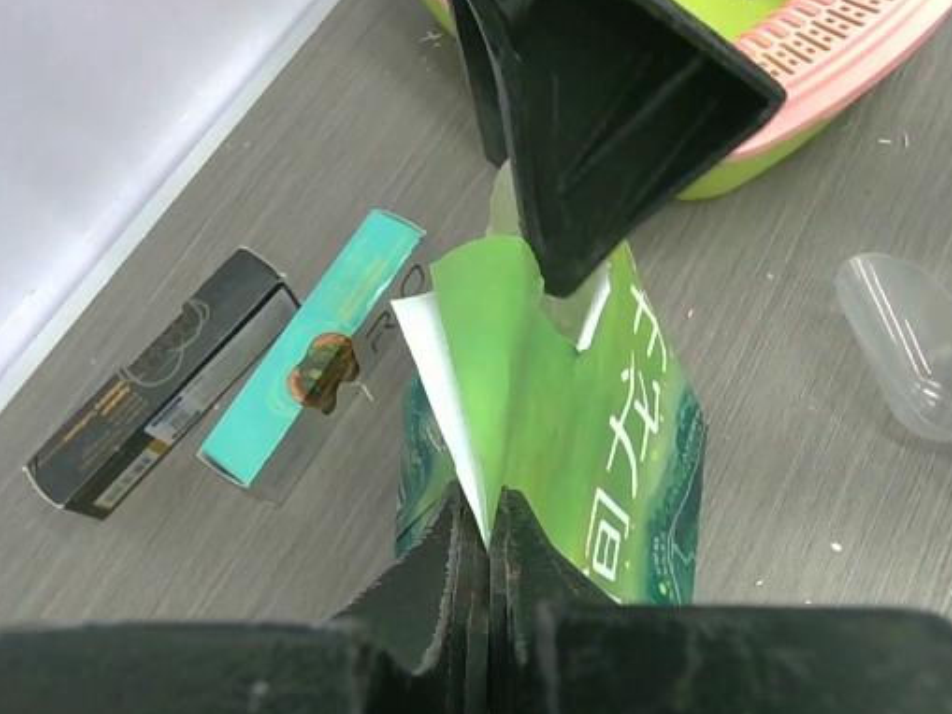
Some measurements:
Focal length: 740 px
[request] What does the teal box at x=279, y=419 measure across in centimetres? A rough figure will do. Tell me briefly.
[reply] Around 6 cm across.
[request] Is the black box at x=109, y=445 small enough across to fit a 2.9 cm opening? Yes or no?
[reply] no
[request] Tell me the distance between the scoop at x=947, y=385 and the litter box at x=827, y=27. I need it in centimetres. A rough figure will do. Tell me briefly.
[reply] Roughly 22 cm.
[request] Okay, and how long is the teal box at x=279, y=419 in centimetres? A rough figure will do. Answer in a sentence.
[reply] It's 19 cm long.
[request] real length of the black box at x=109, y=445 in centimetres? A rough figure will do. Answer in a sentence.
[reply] I'd say 19 cm.
